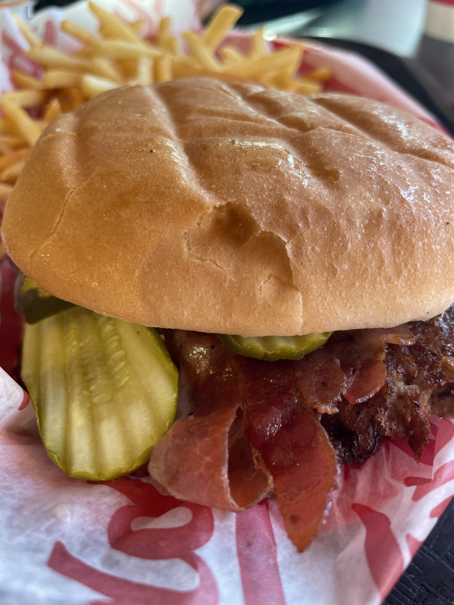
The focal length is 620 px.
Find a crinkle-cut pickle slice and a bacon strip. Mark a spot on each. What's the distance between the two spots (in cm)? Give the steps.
Crinkle-cut pickle slice: pixel (98, 391), depth: about 16.1 cm
Bacon strip: pixel (287, 444), depth: about 15.7 cm
Gap in the image plane: about 5.1 cm
Depth gap = 16.1 - 15.7 = 0.4 cm
Straight-line distance = sqrt(gap in the image plane^2 + depth gap^2) = sqrt(5.1^2 + 0.4^2) = 5.1 cm
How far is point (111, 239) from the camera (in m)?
0.146
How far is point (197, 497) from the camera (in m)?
0.150
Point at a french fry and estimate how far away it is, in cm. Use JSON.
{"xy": [268, 63], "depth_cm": 26.1}
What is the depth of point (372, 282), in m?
0.148
